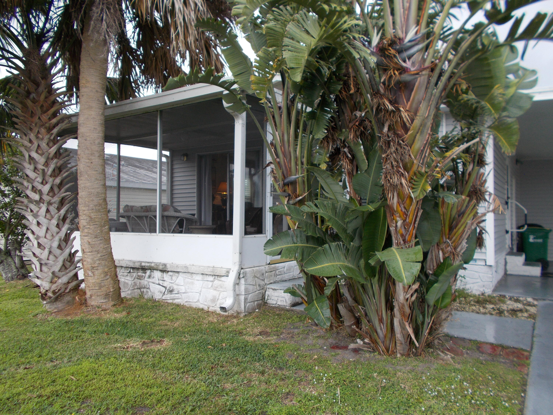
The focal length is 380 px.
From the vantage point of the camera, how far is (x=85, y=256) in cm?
533

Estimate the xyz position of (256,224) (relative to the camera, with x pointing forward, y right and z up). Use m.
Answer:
(6.30, -0.33, -0.29)

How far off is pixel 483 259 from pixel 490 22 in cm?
442

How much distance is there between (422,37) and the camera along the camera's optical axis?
10.7 ft

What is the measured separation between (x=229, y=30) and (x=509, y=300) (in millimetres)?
5635

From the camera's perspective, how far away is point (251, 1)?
316cm

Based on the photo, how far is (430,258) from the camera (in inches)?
146

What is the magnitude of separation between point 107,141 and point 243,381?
756 cm

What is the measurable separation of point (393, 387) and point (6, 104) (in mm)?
7650

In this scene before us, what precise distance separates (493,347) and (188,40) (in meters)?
5.43

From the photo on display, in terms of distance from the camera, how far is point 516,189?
402 inches

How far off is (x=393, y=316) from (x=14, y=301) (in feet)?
20.4

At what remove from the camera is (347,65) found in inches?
150

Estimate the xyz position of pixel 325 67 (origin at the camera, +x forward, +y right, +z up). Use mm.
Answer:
(3748, 491, 1397)

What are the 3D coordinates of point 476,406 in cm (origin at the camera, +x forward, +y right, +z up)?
(278, 147, -147)

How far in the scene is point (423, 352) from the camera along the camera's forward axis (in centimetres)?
370

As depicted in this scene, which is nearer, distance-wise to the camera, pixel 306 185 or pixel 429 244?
pixel 429 244

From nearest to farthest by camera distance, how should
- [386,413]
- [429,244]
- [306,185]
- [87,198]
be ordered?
[386,413] → [429,244] → [306,185] → [87,198]

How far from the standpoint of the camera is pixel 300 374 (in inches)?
132

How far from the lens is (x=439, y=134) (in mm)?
7023

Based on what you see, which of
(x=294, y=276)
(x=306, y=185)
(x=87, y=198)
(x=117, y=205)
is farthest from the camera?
(x=117, y=205)

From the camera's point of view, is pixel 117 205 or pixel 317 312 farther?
pixel 117 205
